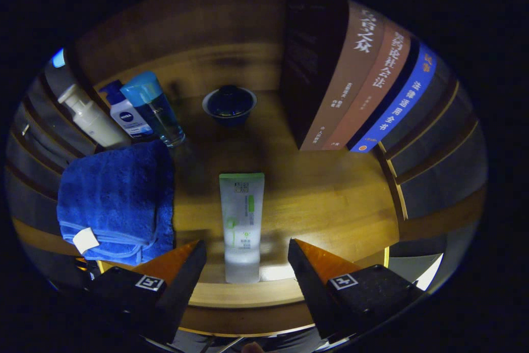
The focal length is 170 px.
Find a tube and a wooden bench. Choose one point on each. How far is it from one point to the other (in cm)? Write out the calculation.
Tube: at (242, 226), depth ~ 18.2 cm
Wooden bench: at (326, 200), depth ~ 20.0 cm
Difference across the image ~ 11.3 cm
Depth difference = 20.0 - 18.2 = 1.8 cm
Straight-line distance = sqrt(difference across the image**2 + depth difference**2) = sqrt(11.3**2 + 1.8**2) = 11.4 cm
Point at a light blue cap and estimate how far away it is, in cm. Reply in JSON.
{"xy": [142, 89], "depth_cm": 11.8}
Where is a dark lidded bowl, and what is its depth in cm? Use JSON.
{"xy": [230, 104], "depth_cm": 20.5}
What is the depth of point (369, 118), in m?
0.15
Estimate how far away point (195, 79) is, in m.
0.24
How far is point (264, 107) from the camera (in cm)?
26.8
